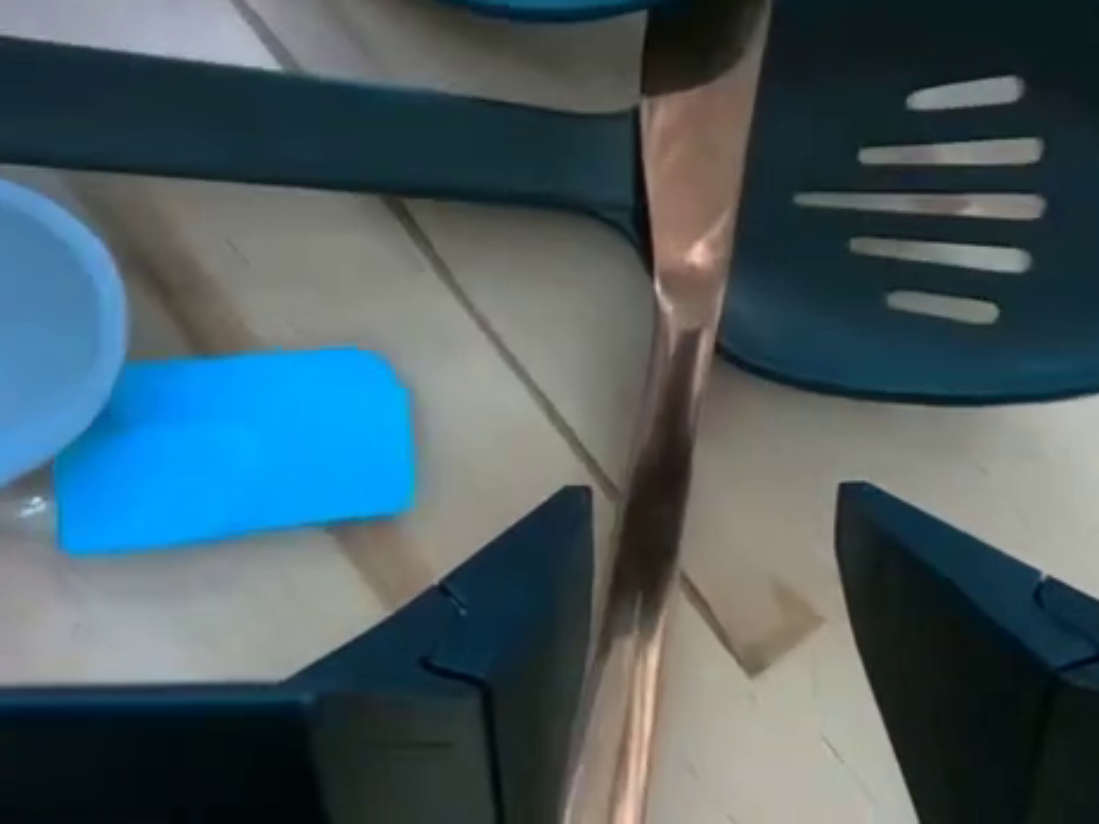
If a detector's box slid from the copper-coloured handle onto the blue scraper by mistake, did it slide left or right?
left
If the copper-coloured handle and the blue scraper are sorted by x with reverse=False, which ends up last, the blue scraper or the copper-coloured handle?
the copper-coloured handle
